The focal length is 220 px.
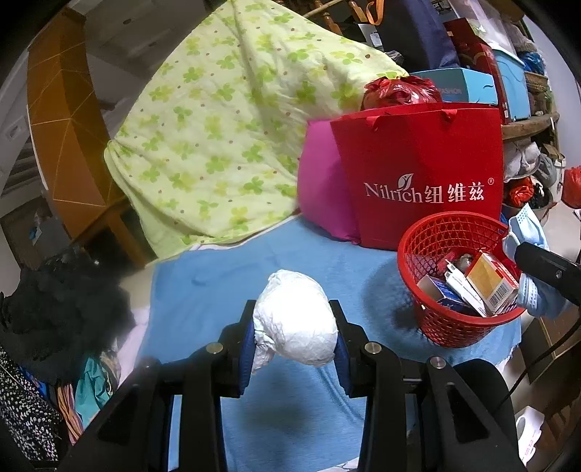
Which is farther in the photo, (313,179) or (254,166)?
(254,166)

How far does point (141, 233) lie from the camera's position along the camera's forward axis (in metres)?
1.07

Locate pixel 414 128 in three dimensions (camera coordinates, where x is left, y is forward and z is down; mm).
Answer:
(-197, 273, -190)

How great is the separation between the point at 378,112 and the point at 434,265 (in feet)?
1.14

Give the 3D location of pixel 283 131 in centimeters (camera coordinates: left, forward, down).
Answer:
(3.0, 88.7, -51.5)

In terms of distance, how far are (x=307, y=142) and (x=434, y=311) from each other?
67.7cm

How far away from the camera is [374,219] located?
479 mm

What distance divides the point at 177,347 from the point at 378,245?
598mm

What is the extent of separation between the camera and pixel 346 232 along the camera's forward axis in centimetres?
60.5

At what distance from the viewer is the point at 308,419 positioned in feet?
0.88

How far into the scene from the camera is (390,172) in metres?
0.36

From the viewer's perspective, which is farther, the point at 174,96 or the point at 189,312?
the point at 174,96

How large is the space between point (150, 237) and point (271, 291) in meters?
1.27

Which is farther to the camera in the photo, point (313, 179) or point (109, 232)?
point (109, 232)

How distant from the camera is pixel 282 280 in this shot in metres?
0.11

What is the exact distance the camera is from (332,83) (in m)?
0.59

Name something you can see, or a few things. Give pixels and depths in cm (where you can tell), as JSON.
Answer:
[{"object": "red basket", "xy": [453, 320], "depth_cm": 19.1}, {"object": "blue cloth", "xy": [225, 287], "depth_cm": 66.6}, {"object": "green quilt", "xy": [225, 119], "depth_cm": 94.8}, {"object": "red bag", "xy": [421, 174], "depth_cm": 32.4}, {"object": "crumpled white wad", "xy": [295, 326], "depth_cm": 8.9}, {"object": "blue mask", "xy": [527, 236]}]

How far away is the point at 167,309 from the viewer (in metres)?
0.68
